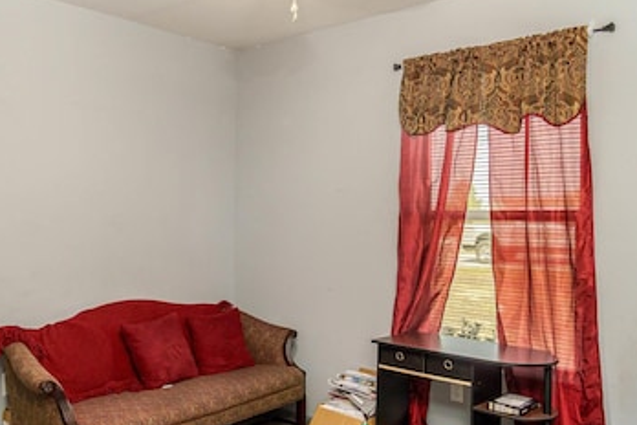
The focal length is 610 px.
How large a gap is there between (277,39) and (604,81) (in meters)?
2.20

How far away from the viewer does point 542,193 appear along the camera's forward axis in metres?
3.13

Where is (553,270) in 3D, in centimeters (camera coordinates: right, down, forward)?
(116, 29, 309)

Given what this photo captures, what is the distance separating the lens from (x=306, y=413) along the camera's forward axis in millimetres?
4101

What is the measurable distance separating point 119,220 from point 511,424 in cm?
258

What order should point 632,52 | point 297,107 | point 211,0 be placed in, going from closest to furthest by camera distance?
point 632,52, point 211,0, point 297,107

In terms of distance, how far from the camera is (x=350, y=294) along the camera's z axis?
12.9ft

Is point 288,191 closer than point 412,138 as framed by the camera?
No

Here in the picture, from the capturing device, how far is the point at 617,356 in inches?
117

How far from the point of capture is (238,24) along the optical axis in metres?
3.98

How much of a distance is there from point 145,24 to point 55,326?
202 centimetres

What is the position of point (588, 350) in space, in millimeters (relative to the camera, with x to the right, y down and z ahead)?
(1282, 660, 2966)

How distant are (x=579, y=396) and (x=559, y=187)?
102 cm

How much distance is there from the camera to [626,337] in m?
2.94

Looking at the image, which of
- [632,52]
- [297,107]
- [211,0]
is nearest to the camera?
[632,52]

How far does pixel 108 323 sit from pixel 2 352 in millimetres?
644

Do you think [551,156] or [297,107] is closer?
[551,156]

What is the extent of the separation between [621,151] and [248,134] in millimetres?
2519

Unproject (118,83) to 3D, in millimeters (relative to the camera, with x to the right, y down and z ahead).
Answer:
(-1281, -822, 3815)

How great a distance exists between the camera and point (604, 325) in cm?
299

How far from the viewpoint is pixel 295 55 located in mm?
4243

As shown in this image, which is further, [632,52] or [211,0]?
[211,0]

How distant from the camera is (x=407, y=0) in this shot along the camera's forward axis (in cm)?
357
